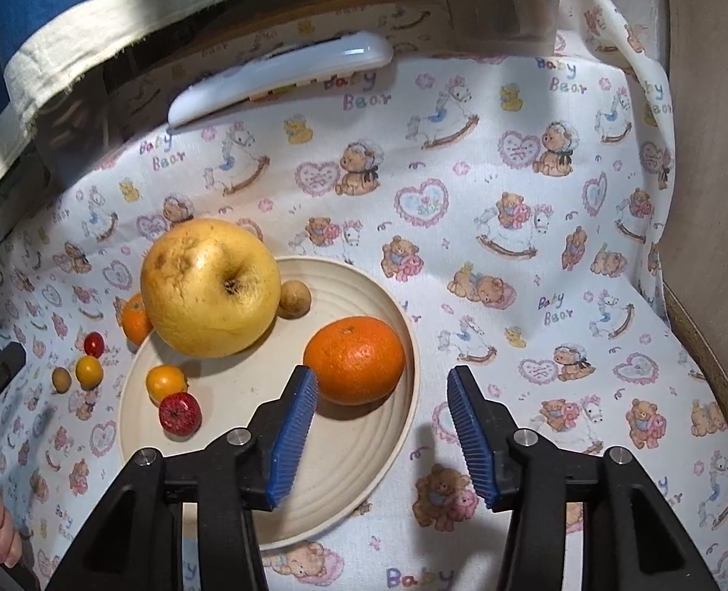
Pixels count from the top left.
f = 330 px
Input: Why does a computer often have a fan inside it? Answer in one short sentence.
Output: A fan moves air through the computer to keep its parts from overheating.
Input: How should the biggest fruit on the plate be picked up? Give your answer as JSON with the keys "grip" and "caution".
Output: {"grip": "open wide and hold it around its sides", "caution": "squeeze gently and keep it from rolling into the smaller fruits"}
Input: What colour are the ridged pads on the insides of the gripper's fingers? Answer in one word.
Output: Blue
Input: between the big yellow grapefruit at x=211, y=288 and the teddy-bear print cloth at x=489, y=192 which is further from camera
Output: teddy-bear print cloth
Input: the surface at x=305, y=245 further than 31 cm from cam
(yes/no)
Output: No
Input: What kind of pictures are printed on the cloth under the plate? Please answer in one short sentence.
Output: It is printed with teddy bears, rocking horses, hearts and the words "Baby Bear".
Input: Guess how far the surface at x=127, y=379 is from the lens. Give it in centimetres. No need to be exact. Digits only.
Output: 18
